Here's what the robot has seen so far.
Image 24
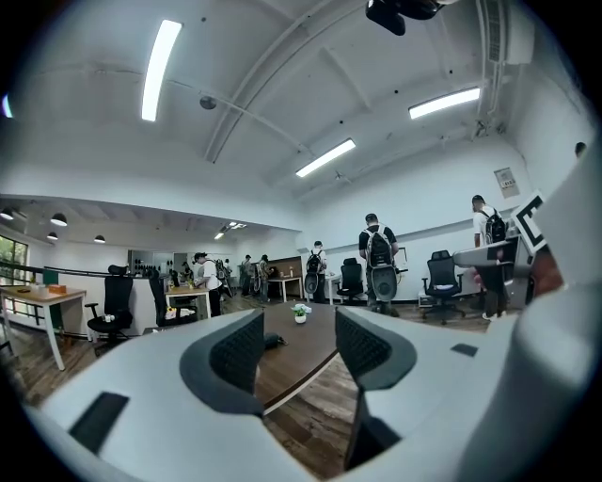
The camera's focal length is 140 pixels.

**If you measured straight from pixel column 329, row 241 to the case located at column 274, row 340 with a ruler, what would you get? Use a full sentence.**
The real-world distance between pixel column 329, row 241 and the case located at column 274, row 340 is approximately 3.43 m.

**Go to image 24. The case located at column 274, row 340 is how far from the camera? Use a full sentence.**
The case located at column 274, row 340 has a depth from the camera of 0.51 m.

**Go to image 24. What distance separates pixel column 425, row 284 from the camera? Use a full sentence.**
The range from the camera to pixel column 425, row 284 is 1.82 m.

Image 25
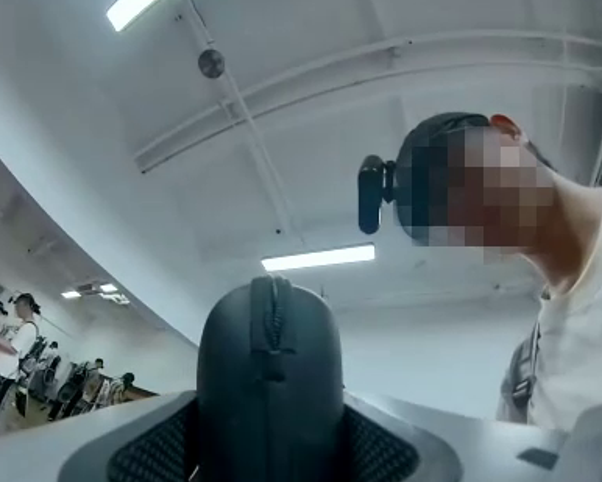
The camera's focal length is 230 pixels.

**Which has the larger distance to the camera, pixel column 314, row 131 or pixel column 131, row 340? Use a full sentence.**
Seen from the camera, of pixel column 314, row 131 and pixel column 131, row 340 the further one is pixel column 131, row 340.

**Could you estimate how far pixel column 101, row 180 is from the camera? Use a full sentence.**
Measured from the camera, pixel column 101, row 180 is 1.95 m away.

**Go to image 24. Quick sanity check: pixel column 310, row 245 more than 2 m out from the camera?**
Yes.

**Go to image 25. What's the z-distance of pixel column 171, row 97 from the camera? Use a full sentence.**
Pixel column 171, row 97 has a depth from the camera of 2.05 m.

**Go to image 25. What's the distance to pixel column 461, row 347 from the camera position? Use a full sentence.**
Pixel column 461, row 347 lies at roughly 2.64 m from the camera.

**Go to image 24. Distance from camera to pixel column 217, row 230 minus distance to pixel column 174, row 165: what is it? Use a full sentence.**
From the viewpoint, pixel column 217, row 230 is farther than pixel column 174, row 165 by approximately 3.27 m.

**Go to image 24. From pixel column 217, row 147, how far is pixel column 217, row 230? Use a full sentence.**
Between pixel column 217, row 147 and pixel column 217, row 230, the distance is 3.74 m.

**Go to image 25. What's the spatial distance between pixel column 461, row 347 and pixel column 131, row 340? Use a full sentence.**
The Euclidean distance from pixel column 461, row 347 to pixel column 131, row 340 measures 6.20 m.

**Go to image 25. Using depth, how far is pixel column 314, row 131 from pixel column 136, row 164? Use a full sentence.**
The 3D distance between pixel column 314, row 131 and pixel column 136, row 164 comes to 2.07 m.

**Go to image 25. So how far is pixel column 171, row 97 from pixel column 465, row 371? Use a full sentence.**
As the crow flies, pixel column 171, row 97 to pixel column 465, row 371 is 4.56 m.

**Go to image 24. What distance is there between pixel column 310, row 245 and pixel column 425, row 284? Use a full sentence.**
The actual distance between pixel column 310, row 245 and pixel column 425, row 284 is close to 3.00 m.

